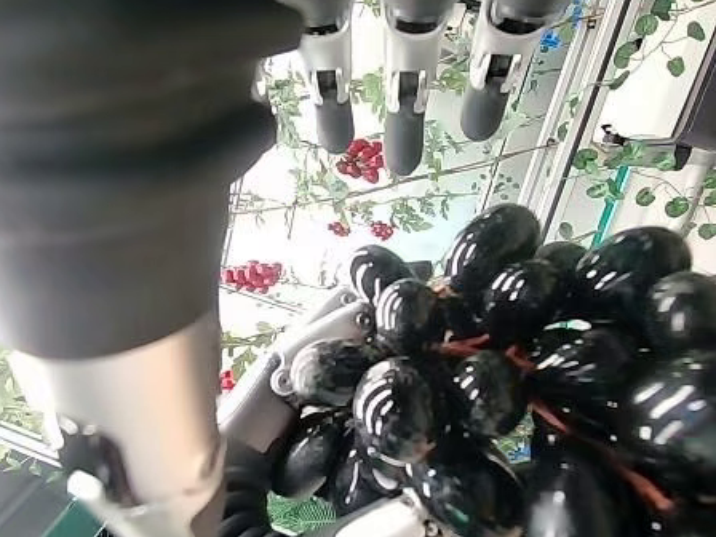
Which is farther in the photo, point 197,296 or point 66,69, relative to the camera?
point 197,296

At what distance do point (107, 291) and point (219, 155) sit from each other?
0.022 m

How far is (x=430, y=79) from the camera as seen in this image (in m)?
0.166

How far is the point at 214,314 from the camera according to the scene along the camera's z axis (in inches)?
3.00

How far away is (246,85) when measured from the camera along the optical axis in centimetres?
6.1

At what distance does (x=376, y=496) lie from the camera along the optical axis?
0.163 m

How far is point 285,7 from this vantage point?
61 mm

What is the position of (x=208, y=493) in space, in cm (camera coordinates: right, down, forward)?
(-2.6, 3.9, 8.8)

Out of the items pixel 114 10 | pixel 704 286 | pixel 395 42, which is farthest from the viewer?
pixel 395 42

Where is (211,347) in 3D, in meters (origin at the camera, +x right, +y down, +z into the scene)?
(-0.023, 0.012, 0.078)

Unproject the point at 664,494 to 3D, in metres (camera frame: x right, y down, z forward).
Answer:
(0.058, 0.043, 0.100)

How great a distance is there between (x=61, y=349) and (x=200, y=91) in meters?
0.039

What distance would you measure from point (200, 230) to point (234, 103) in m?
0.017

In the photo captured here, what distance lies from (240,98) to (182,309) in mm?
29

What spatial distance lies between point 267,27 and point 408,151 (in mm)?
132

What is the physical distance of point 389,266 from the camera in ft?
0.551

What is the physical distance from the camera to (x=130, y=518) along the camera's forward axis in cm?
8.3

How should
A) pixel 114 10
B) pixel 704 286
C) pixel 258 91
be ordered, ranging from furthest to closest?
pixel 704 286 > pixel 258 91 > pixel 114 10

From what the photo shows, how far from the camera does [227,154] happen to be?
0.203 feet

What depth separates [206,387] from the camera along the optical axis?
0.080m

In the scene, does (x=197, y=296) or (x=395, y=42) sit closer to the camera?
(x=197, y=296)

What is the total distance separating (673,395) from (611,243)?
0.041m

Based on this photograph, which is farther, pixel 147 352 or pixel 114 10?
pixel 147 352
